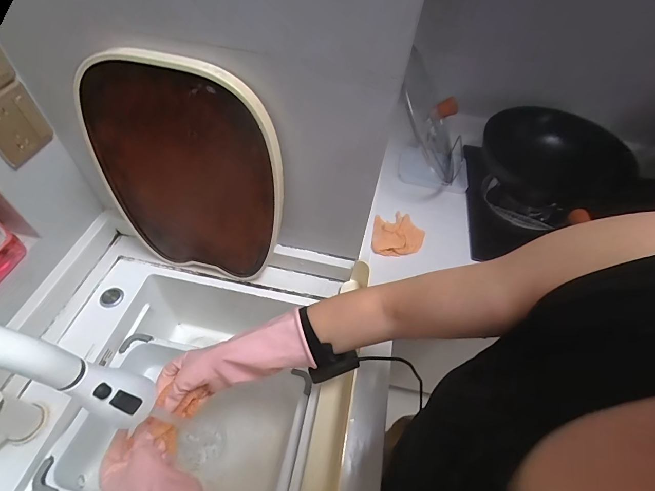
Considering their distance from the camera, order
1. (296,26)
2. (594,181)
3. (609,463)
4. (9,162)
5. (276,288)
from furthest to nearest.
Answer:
(594,181) > (276,288) > (9,162) > (296,26) > (609,463)

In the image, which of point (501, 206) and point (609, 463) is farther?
point (501, 206)

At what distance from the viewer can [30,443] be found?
48.3 centimetres

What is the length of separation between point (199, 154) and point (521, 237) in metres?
0.735

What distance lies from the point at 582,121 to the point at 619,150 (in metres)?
0.097

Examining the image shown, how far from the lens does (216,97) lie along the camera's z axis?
401 millimetres

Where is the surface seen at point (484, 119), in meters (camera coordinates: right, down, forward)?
(0.470, -0.375, 1.023)

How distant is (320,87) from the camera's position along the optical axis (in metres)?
0.430

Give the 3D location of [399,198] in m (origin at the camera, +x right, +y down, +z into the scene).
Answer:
(0.178, -0.116, 0.847)

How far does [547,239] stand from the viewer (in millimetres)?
277

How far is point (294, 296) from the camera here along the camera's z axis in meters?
0.652

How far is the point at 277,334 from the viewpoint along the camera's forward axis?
432 mm

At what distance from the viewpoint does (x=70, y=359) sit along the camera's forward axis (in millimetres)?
283

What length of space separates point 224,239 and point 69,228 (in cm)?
28.5

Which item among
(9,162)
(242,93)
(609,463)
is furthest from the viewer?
(9,162)

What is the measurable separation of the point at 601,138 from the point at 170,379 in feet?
3.075

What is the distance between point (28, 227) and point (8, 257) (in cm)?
5.1

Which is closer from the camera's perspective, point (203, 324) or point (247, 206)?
point (247, 206)

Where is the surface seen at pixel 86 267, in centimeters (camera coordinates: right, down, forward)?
(-44.9, 4.1, 63.6)

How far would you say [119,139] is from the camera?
19.07 inches

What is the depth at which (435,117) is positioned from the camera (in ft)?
2.777

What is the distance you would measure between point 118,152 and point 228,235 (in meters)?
0.203

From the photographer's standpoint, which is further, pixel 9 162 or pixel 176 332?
pixel 176 332
